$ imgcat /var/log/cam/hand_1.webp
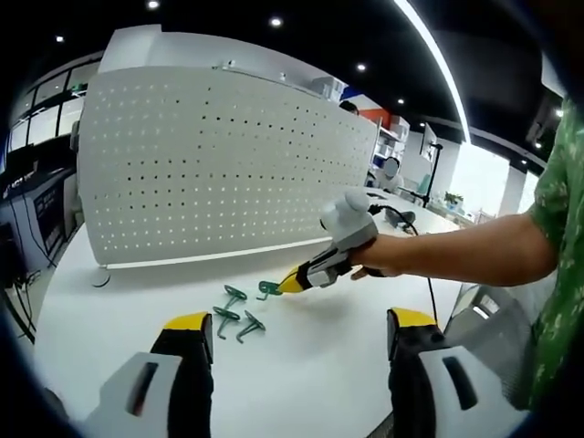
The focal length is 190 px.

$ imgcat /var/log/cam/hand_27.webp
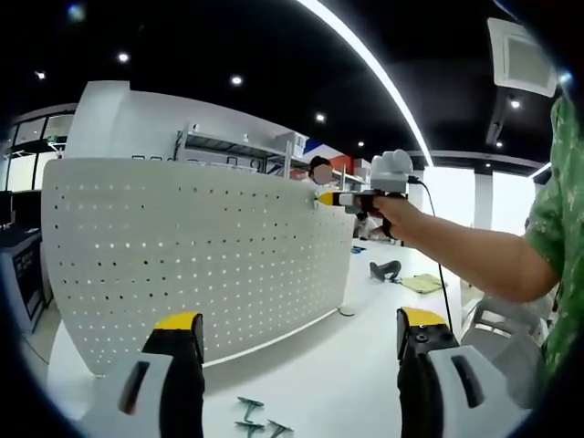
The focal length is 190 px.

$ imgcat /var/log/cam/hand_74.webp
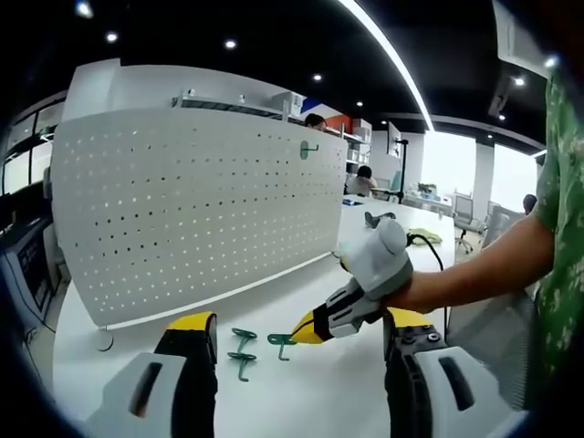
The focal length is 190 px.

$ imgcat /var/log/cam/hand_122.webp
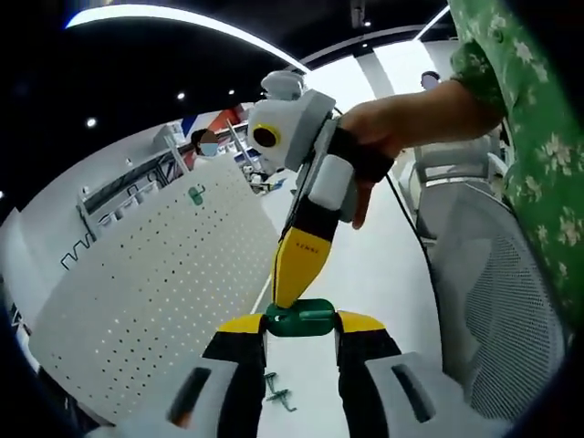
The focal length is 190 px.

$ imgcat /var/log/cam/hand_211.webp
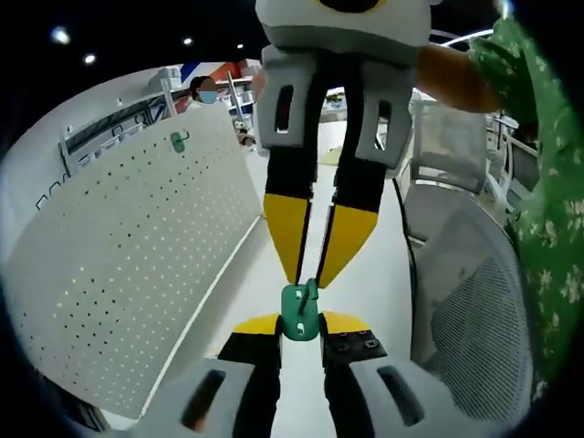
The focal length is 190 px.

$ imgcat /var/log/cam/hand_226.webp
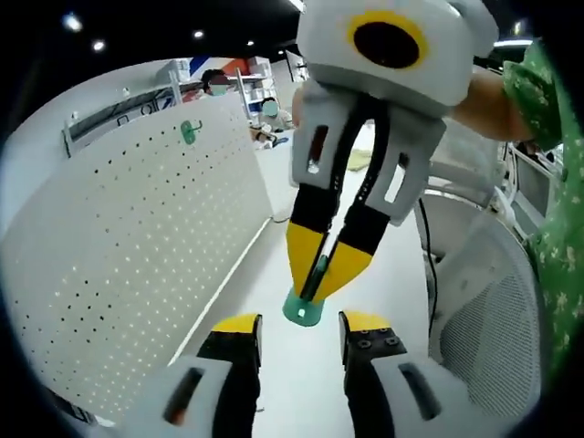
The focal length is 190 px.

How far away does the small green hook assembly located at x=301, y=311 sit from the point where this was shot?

11.1 cm.

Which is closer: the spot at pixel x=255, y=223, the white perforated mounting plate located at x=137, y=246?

The white perforated mounting plate located at x=137, y=246.

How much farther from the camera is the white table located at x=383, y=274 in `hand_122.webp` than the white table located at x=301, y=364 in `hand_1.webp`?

16.5 cm.

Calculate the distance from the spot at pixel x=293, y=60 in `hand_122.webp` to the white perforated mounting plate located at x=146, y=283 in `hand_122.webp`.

446.5 cm.

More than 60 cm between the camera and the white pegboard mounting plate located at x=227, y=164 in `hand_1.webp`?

No.

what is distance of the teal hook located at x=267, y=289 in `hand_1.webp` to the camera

32.0 cm.

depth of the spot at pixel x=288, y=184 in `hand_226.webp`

75.3 cm.

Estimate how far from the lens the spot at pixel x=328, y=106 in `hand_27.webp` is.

299.1 cm.

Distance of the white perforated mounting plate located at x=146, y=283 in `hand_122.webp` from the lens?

25.3 cm.

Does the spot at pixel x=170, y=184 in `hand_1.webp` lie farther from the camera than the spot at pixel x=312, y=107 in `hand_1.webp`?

No.

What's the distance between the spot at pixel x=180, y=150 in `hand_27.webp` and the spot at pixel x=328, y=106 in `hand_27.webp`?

261.9 cm.

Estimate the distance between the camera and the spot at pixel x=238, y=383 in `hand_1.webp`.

16.6 cm.

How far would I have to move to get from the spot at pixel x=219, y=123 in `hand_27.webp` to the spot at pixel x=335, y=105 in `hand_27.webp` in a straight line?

201.7 cm.

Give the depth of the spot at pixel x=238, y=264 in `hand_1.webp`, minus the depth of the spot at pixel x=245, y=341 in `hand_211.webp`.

32.4 cm.

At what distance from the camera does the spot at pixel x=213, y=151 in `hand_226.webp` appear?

34.6 cm.

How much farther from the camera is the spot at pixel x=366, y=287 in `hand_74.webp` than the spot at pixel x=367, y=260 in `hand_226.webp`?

8.8 cm.

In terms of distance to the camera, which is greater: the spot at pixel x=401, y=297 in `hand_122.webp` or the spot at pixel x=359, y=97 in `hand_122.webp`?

The spot at pixel x=359, y=97 in `hand_122.webp`.

